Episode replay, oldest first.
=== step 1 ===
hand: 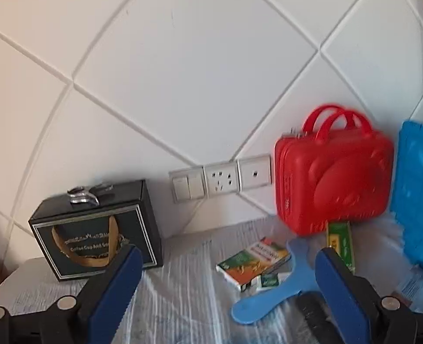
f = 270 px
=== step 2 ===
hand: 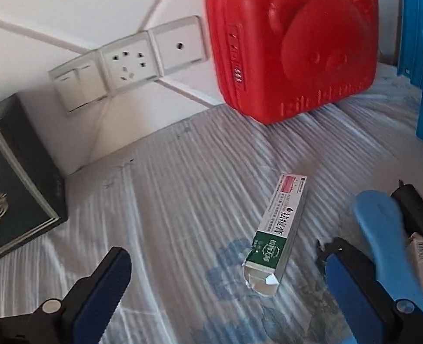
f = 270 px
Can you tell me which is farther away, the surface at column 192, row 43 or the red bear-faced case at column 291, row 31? the surface at column 192, row 43
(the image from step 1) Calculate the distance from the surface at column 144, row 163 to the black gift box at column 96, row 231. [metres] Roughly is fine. 0.19 metres
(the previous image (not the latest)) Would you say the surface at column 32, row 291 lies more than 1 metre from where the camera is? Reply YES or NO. NO
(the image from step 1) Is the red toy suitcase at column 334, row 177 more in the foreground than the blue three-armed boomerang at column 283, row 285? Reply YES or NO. NO
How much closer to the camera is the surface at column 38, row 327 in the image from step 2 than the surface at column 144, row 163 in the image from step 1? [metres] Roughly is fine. 0.55 metres
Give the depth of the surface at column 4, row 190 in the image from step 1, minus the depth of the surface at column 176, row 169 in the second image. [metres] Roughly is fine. 0.17 metres
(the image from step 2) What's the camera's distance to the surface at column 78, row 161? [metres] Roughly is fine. 0.42 metres
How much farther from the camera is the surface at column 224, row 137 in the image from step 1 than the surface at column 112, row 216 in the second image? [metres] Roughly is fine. 0.28 metres
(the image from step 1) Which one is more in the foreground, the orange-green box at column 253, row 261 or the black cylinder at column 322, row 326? the black cylinder
